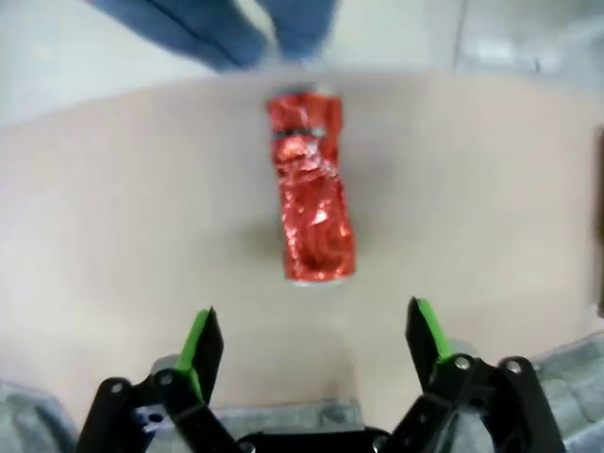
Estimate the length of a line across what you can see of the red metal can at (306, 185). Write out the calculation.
True size ≈ 3.9 cm
Endpoints: (279, 188), (340, 182)
Size in pixels = √((340 − 279)² + (188 − 182)²) = 61 px
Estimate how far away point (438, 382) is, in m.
0.087
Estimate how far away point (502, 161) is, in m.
0.248
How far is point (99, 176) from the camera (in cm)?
25.1
